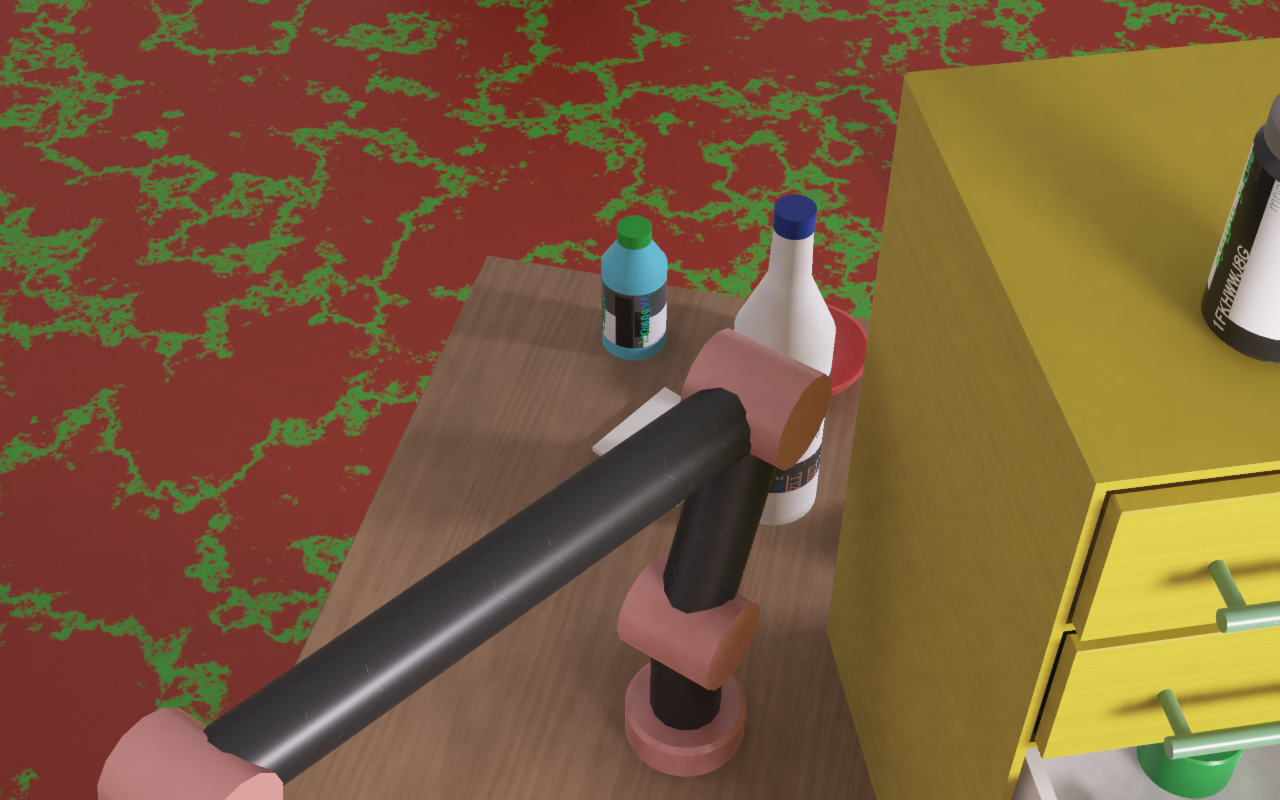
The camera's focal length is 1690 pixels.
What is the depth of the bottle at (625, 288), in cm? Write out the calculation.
Physical span ~ 5.5 cm
Opposite edges: (602, 288), (666, 288)
Span in pixels = 666 - 602 = 64 px
Distance from the camera = focal length * physical span / span in pixels = 1690 * 5.5 / 64 = 145.2 cm
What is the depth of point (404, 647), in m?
0.946
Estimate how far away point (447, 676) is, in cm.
127.1
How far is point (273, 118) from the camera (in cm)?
309.7
